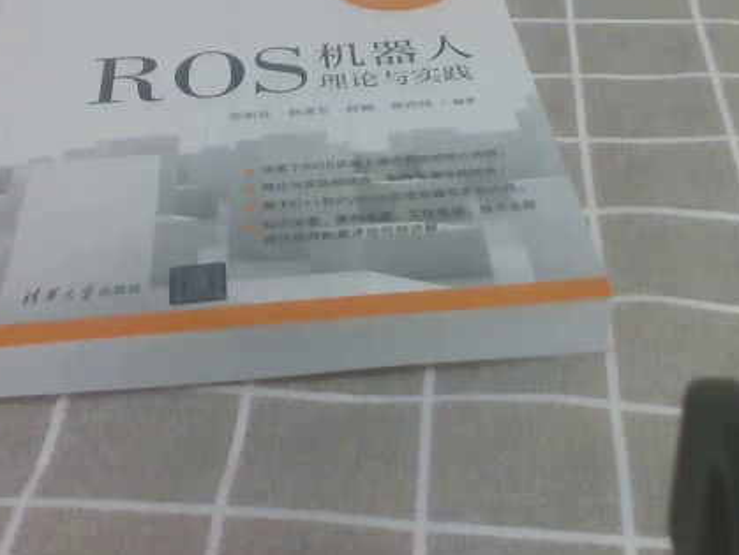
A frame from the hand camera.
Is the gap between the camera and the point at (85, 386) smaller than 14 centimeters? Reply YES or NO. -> NO
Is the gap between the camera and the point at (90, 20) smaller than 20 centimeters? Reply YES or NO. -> NO
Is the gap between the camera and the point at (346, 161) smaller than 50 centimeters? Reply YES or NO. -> YES
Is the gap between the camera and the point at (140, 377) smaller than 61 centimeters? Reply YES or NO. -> YES
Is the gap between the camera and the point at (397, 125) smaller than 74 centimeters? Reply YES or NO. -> YES
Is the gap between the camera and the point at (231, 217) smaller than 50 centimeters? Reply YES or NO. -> YES
